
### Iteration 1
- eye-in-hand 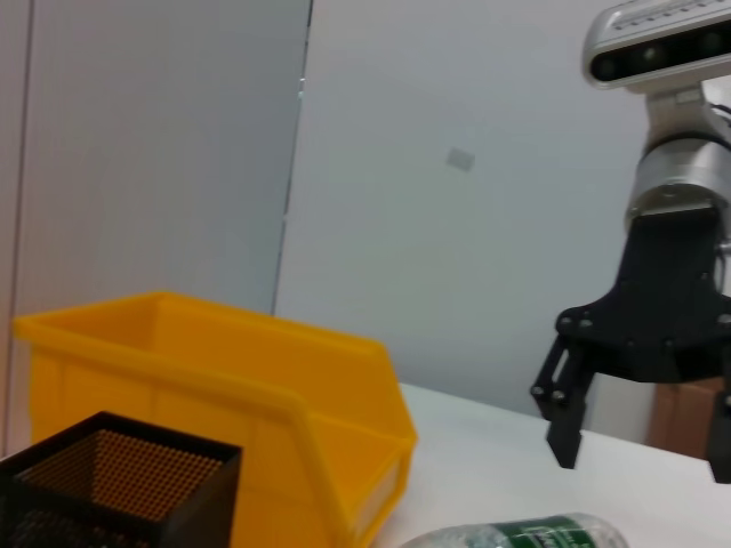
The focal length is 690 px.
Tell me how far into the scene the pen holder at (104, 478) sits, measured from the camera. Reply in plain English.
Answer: The depth is 12.8 inches.
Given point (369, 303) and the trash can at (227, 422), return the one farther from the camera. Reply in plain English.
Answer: The farther one is point (369, 303).

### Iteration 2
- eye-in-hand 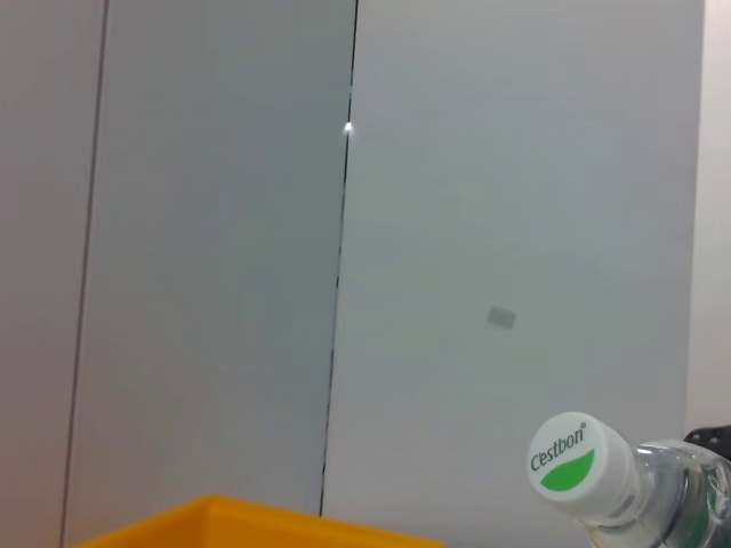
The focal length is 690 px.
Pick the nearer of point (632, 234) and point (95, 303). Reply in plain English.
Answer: point (95, 303)
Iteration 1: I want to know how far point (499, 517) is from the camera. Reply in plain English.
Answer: I'd say 20.4 inches.
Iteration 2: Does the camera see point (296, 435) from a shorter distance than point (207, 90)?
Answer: No.

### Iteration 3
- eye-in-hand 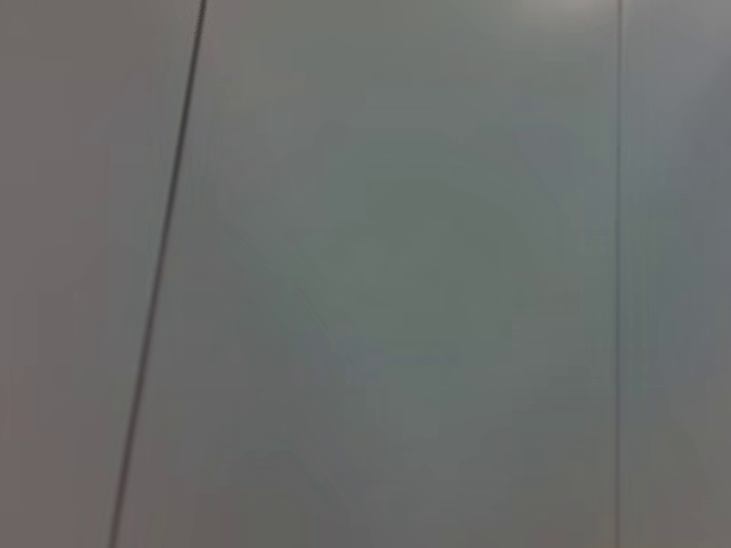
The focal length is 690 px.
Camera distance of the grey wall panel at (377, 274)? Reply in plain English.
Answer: About 17.7 inches from the camera.
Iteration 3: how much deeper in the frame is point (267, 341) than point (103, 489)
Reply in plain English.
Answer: 2.1 inches, approximately.
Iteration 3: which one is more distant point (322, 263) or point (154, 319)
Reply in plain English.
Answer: I'd go with point (322, 263).
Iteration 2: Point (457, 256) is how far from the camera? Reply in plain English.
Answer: Approximately 33.2 inches.
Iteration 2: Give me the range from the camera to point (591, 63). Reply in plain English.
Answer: Depth: 32.1 inches.
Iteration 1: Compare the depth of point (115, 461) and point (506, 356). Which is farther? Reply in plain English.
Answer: That's point (506, 356).
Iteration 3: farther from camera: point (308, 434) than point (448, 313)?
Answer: No.
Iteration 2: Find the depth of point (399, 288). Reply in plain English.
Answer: Approximately 33.8 inches.
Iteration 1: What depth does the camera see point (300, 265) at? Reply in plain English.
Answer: I'd say 34.8 inches.
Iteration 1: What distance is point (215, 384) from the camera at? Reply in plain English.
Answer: I'd say 14.4 inches.
